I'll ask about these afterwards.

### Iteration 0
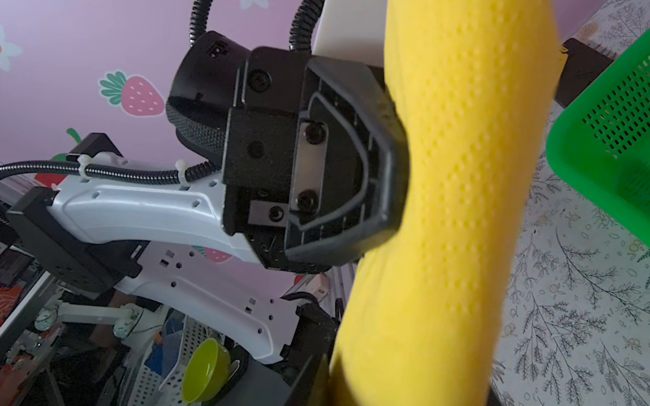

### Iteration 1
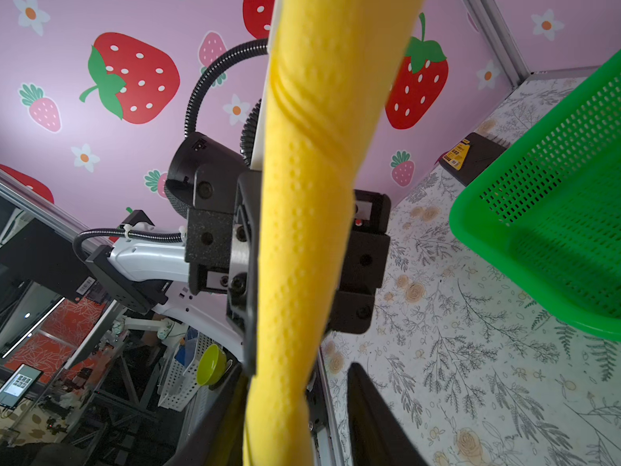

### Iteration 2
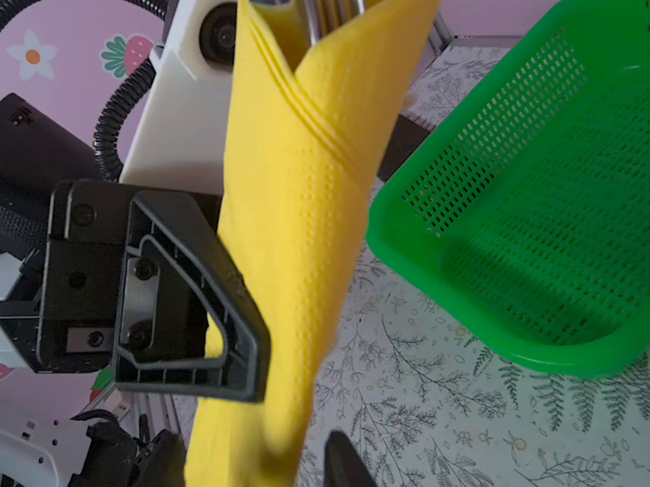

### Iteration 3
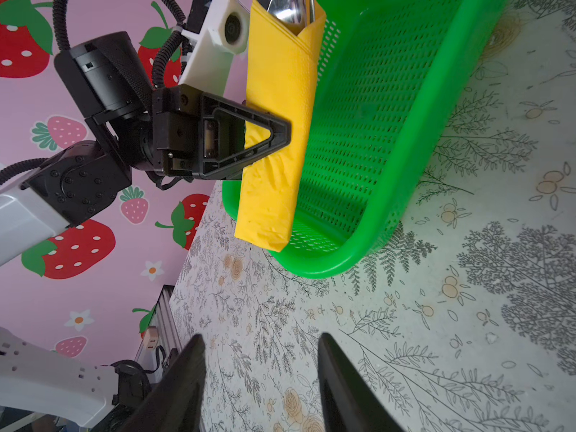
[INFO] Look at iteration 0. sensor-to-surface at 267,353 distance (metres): 0.48
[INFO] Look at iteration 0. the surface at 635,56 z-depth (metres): 0.36
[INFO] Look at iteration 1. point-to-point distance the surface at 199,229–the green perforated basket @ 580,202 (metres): 0.49
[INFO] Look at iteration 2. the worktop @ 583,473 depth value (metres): 0.35
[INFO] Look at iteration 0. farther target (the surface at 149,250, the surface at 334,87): surface at 149,250
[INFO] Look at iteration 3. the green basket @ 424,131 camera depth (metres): 0.18
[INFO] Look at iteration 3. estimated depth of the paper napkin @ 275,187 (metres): 0.19
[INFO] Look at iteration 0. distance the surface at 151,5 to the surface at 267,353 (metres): 0.51
